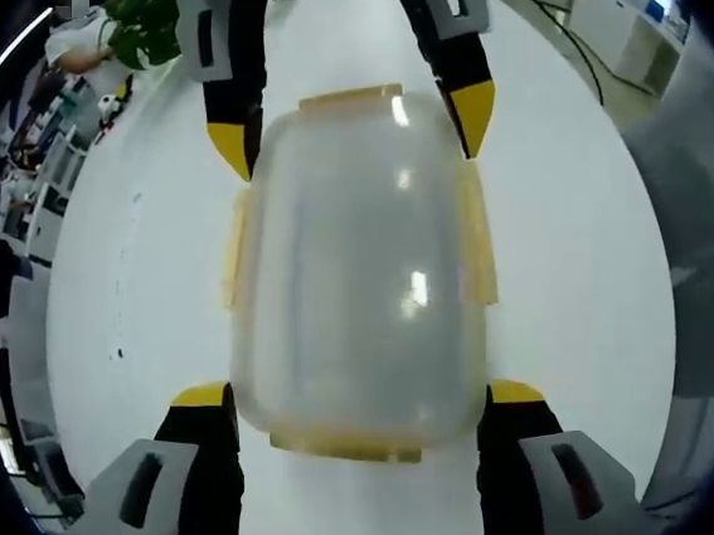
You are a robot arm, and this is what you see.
Operator: Give the depth of point column 171, row 368 relative to the camera. Answer in meters. Use a full sentence.
Robot: The distance between the lens and point column 171, row 368 is 0.193 m.
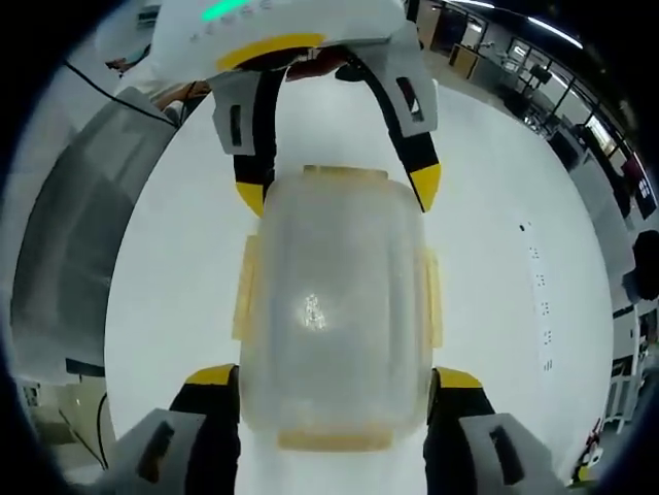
Operator: Give the depth of point column 370, row 366 relative to the camera. Answer in meters. Use a full sentence.
Robot: The distance between the lens and point column 370, row 366 is 0.104 m.
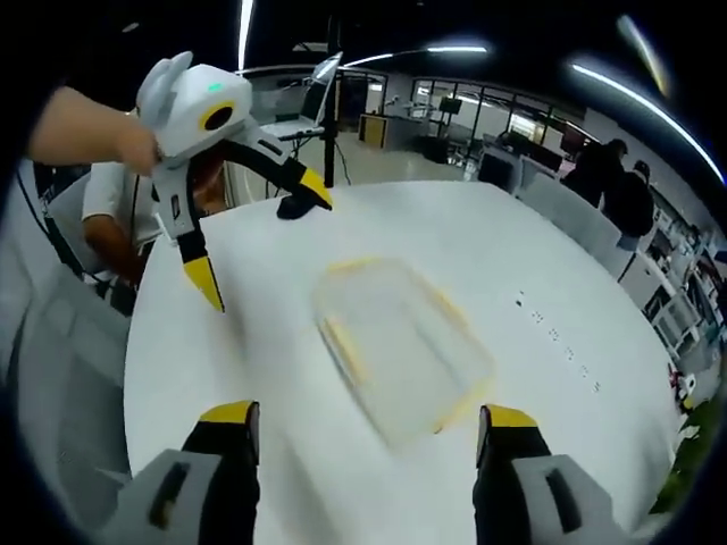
Operator: Give the depth of point column 407, row 169 relative to the camera. Answer in meters. Use a full sentence.
Robot: The distance between the lens and point column 407, row 169 is 3.139 m.
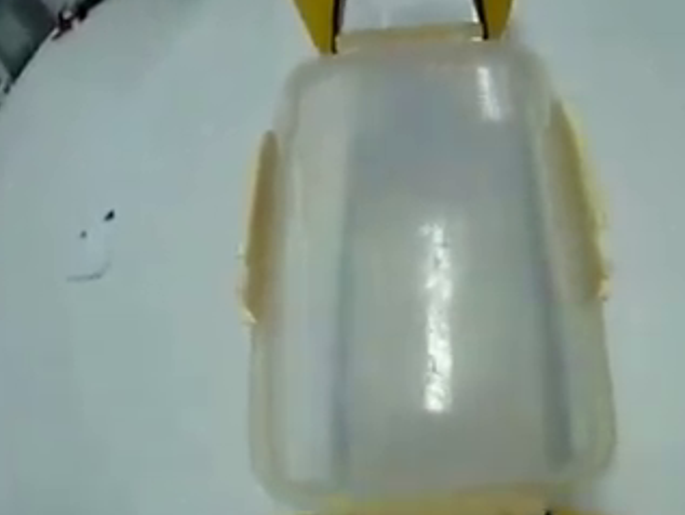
Operator: Give the depth of point column 52, row 392 relative to the camera. Answer in meters. Use a full sentence.
Robot: The distance between the lens and point column 52, row 392 is 0.297 m.
